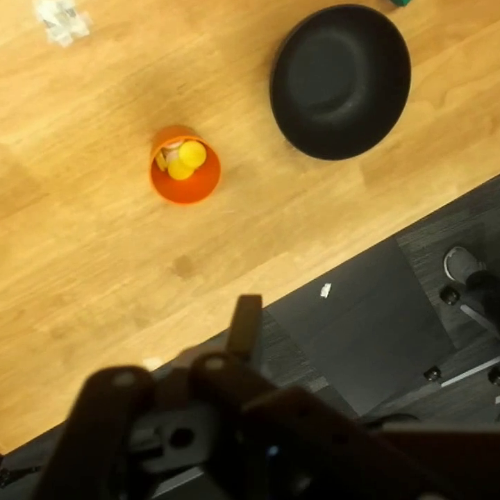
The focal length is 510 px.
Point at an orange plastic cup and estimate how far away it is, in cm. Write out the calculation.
Position in the image: (189, 191)
Edges: (150, 164), (220, 166)
Size in pixels = √((220 − 150)² + (166 − 164)²) = 70 px
True size ≈ 8.2 cm
Distance from the camera = focal length × true size ÷ size in pixels = 510 × 8.2 ÷ 70 = 59.7 cm
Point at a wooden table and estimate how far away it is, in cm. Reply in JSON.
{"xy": [28, 242], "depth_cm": 61.0}
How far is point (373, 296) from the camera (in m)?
1.170
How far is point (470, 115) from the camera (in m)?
0.716
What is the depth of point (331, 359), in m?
1.213
